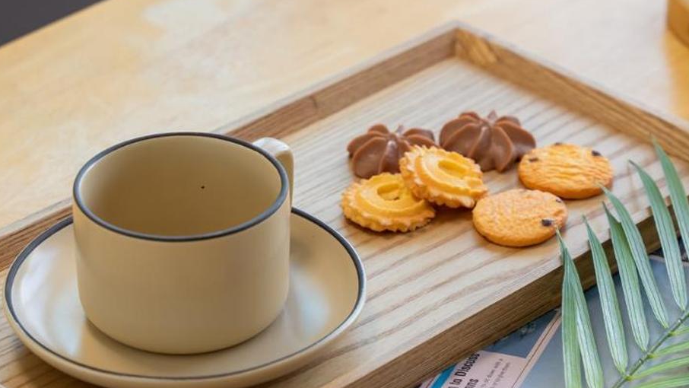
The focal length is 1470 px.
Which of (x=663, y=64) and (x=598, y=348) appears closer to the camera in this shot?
(x=598, y=348)

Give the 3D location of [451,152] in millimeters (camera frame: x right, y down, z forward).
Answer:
(77, -30, 1053)

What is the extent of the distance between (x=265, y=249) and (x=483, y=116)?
383 millimetres

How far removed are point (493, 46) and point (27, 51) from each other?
0.40 metres

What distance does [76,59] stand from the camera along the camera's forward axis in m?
1.25

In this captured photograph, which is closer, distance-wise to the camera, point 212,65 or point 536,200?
point 536,200

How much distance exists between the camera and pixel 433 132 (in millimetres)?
1128

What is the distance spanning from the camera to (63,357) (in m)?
0.83

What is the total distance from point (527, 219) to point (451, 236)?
53mm

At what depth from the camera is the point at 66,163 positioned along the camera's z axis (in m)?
1.12

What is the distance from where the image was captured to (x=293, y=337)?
86cm

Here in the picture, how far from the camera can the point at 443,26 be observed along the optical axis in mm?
1237

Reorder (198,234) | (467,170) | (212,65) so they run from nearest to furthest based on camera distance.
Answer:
(198,234) → (467,170) → (212,65)

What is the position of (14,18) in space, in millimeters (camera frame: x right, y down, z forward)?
(-428, -228, 1946)

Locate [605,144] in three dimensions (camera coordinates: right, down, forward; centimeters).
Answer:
(20, -4, 111)

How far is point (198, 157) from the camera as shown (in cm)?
87

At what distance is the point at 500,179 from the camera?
1.06 metres

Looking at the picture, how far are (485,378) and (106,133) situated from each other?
409 millimetres

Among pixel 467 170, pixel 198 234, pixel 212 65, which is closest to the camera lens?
pixel 198 234

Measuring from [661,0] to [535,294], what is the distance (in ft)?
1.67

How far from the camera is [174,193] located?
2.88 feet

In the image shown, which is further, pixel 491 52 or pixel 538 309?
pixel 491 52

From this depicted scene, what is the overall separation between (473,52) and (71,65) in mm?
335
